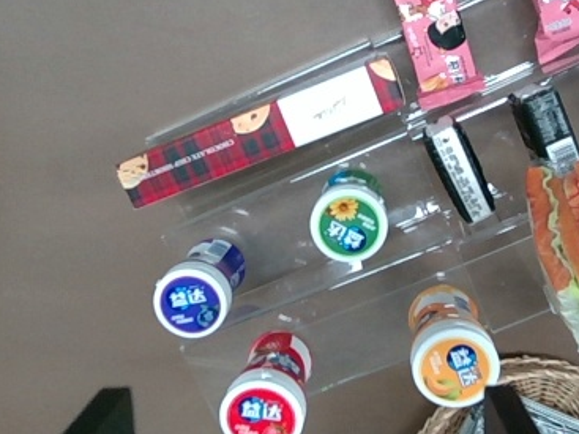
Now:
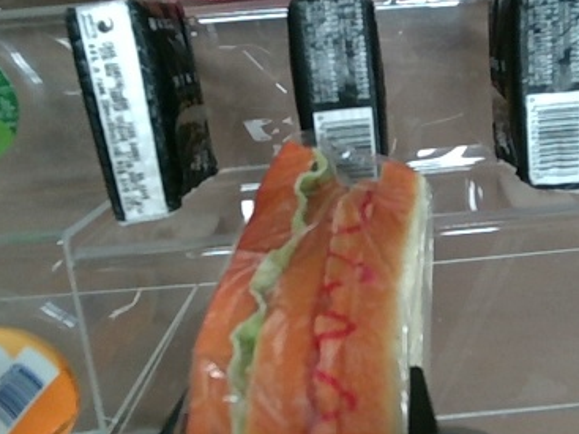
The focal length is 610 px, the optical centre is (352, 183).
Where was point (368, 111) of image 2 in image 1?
[569, 138]
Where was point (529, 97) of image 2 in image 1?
out of view
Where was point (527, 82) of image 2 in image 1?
out of view
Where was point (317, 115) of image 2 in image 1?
[548, 147]
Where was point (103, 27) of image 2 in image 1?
[445, 140]
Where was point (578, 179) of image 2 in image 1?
out of view
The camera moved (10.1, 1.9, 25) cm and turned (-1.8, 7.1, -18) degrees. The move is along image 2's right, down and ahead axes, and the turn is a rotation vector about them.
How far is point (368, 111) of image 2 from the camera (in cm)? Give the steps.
Same point in image 1: (569, 138)
Lens distortion: small
Without the rotation = (569, 138) rotated by (1.8, -7.1, 18) degrees = (494, 176)
Shift in x = 494 - 368 = 126 px
Pixels from centre = 494 - 352 = 142 px
Depth = (focal length * move right - pixels from centre * move ahead) / shift = (610 * 10.1 - 142 * 25) / 126 = (6161 - 3550) / 126 = 2611 / 126 = 20.7 cm
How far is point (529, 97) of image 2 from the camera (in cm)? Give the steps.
Same point in image 1: out of view, so can't triangulate
Depth by eye ≈ 20.3 cm
